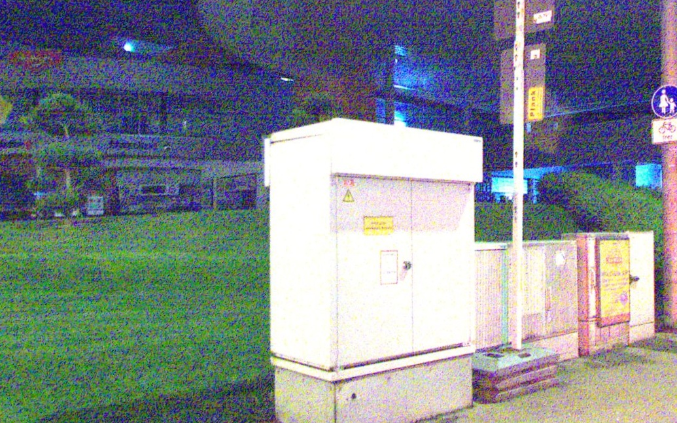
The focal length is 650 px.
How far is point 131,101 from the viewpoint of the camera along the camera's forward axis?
59806 millimetres

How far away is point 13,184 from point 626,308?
63.5m

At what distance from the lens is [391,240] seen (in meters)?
4.19

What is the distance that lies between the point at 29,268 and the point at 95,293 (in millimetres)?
915

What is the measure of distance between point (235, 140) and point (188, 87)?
5.29 m

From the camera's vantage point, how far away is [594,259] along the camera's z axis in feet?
20.8

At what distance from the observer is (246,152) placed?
53.8 m

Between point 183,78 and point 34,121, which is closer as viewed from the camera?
point 34,121

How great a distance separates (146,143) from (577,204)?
4121 centimetres

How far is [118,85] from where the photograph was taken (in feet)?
164

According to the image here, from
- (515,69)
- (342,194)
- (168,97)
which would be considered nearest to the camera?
(342,194)

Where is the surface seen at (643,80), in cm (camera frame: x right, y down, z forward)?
(2244, -928, 4563)

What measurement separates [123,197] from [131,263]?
62.2m

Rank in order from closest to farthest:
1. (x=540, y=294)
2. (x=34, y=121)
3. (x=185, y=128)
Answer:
(x=540, y=294) → (x=34, y=121) → (x=185, y=128)

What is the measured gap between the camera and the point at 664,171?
63.6 m

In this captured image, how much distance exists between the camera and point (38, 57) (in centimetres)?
4993

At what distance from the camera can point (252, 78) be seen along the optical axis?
54242mm

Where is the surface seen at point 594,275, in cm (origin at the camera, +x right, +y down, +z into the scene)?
(259, 62, 631)

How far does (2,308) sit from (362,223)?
3489 mm

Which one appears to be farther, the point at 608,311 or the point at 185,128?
the point at 185,128

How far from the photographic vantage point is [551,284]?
5.85m

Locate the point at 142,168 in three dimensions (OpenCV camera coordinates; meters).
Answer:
(-19.64, -4.21, 68.53)

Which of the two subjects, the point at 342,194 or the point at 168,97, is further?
the point at 168,97
